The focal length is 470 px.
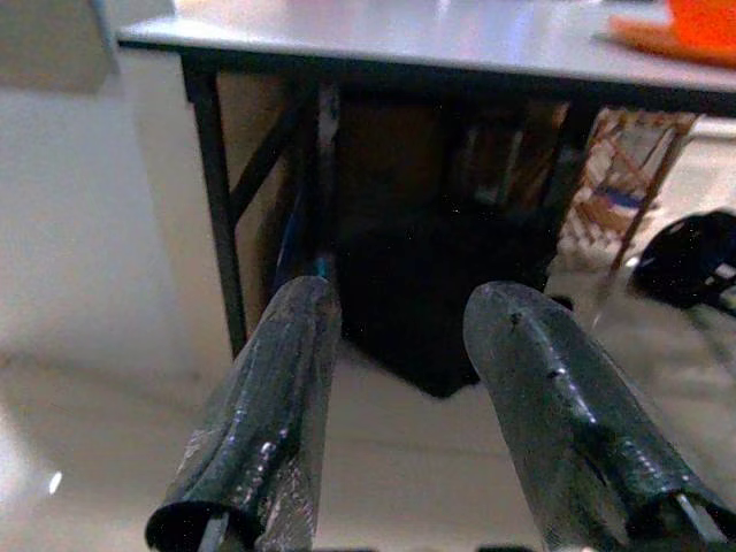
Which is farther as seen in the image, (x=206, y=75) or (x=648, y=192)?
(x=648, y=192)

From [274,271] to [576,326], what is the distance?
1.040 m

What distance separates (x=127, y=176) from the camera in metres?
0.737

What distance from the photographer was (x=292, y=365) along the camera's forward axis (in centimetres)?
6.7

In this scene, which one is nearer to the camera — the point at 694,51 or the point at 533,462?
the point at 533,462

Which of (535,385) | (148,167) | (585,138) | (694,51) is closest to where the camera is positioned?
(535,385)

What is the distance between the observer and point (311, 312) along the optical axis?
79 millimetres

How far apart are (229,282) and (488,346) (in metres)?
0.636

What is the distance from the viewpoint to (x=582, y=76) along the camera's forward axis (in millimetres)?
420

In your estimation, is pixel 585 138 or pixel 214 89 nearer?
pixel 214 89

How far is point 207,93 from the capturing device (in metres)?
0.511

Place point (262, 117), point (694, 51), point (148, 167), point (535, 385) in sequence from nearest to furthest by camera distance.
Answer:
1. point (535, 385)
2. point (694, 51)
3. point (148, 167)
4. point (262, 117)

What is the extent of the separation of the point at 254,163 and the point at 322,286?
0.698 m

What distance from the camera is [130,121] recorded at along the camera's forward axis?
2.226ft

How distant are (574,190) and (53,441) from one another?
1292 mm

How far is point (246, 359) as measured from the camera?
0.225 ft

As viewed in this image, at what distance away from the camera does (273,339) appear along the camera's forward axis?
0.071 metres

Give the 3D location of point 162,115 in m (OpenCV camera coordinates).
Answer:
(-0.288, -0.224, 0.659)

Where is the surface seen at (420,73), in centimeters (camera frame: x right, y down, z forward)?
(5.1, -19.0, 44.0)

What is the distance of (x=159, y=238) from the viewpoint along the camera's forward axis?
0.804 metres

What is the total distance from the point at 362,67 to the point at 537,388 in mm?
434

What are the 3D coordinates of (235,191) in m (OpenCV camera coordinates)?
(-0.185, -0.116, 0.657)

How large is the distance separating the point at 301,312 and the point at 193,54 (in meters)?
0.472
